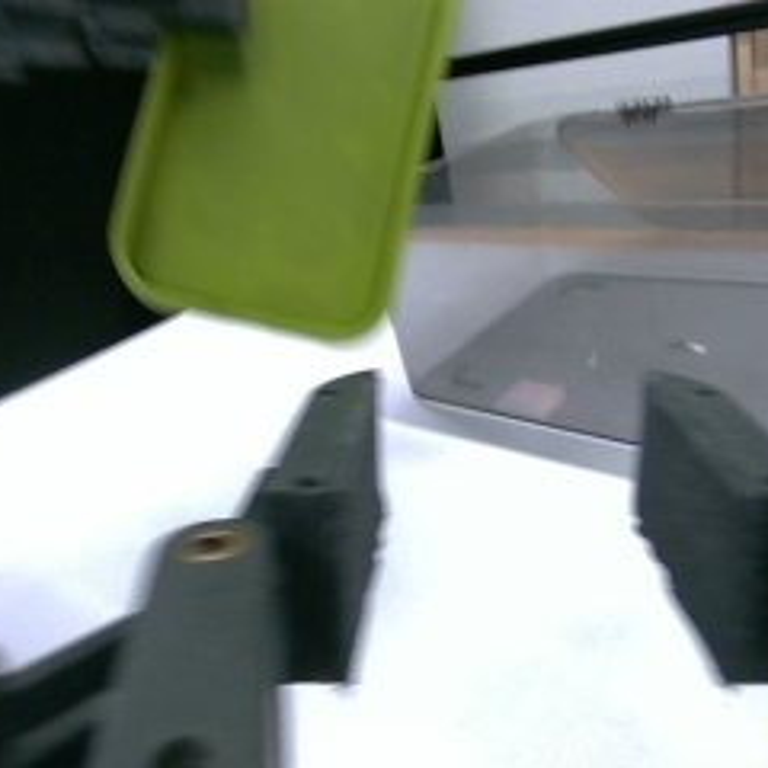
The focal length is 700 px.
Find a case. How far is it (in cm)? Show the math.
Position in the image: (276, 158)
Endpoints: (137, 125), (417, 176)
Span in pixels = √((417 − 137)² + (176 − 125)²) = 285 px
Actual span ≈ 7.7 cm
Distance from the camera = focal length × actual span ÷ span in pixels = 700 × 7.7 ÷ 285 = 18.9 cm
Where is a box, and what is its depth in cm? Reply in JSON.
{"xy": [734, 321], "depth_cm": 21.8}
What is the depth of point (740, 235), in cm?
20.3
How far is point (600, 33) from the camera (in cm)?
111.8
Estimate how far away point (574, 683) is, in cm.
18.7
